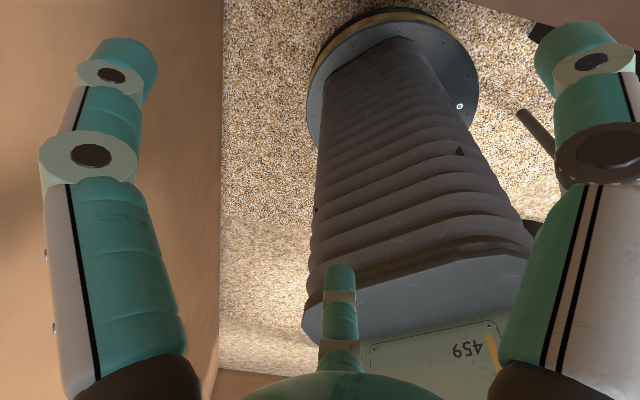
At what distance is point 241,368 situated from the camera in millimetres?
3295

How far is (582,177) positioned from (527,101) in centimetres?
144.2

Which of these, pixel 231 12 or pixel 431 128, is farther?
pixel 231 12

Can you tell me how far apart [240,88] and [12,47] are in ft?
3.109

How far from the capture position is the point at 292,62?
1168mm

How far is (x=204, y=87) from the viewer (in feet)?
3.342

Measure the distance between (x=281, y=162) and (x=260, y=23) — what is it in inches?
22.98

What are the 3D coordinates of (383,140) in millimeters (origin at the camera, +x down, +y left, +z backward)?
(-104, -111, -556)

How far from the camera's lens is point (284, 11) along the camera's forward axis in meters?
1.057

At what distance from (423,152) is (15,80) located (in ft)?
1.677

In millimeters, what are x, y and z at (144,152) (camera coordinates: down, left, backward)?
(-104, 383, -690)

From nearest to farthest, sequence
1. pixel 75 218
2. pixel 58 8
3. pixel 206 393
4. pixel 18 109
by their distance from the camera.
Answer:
pixel 75 218 → pixel 18 109 → pixel 58 8 → pixel 206 393

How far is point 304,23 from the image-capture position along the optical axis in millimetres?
1079

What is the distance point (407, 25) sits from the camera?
84.8 cm

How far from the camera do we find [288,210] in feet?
5.551

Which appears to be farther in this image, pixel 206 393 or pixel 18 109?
pixel 206 393

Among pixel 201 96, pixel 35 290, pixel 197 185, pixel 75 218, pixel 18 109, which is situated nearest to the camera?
pixel 75 218

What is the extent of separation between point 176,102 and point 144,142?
18.4 centimetres

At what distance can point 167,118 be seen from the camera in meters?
0.777

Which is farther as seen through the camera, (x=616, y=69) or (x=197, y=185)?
(x=197, y=185)

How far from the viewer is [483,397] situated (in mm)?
332

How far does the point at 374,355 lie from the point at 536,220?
1.634 m

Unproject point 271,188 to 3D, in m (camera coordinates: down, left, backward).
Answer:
(-0.058, 0.244, -1.591)
